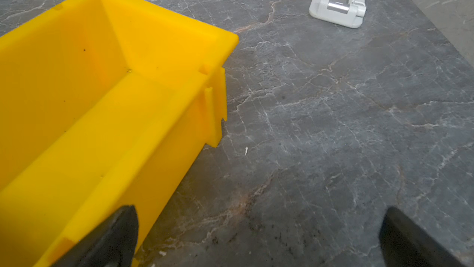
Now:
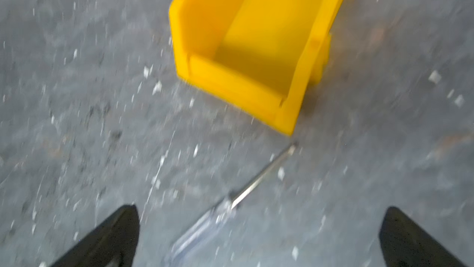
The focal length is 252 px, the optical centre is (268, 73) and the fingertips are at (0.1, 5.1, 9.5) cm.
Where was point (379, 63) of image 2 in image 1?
[236, 256]
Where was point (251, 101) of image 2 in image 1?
out of view
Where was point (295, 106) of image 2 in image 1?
out of view
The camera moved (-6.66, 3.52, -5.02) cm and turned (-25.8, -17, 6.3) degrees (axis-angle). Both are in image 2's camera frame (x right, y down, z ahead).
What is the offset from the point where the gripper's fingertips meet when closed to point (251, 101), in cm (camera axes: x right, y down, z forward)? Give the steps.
In image 1: out of view, so can't triangulate
Depth by eye ≈ 21.2 cm
Right of the camera ≈ -1.4 cm
Down from the camera ≈ 2.2 cm
From the fingertips = (right, down, depth) − fingertips = (-1.4, 2.2, 21.2) − (0.1, 5.1, 9.5) = (-1.5, -2.9, 11.7) cm
Between the fingers? no
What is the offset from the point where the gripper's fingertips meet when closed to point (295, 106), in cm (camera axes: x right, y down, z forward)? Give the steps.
In image 1: out of view, so can't triangulate
Depth by eye ≈ 18.8 cm
Right of the camera ≈ 2.1 cm
Down from the camera ≈ 2.3 cm
From the fingertips = (right, down, depth) − fingertips = (2.1, 2.3, 18.8) − (0.1, 5.1, 9.5) = (2.0, -2.8, 9.3) cm
Between the fingers? no
